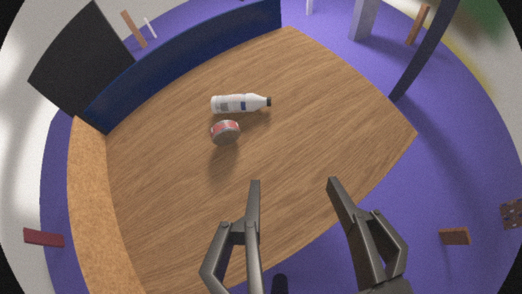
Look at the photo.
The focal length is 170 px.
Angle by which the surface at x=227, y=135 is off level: 90 deg
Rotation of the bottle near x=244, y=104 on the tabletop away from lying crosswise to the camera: 2 deg
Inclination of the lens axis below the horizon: 66 deg
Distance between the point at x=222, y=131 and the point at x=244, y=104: 0.120 metres
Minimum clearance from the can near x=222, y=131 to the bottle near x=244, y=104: 0.053 metres
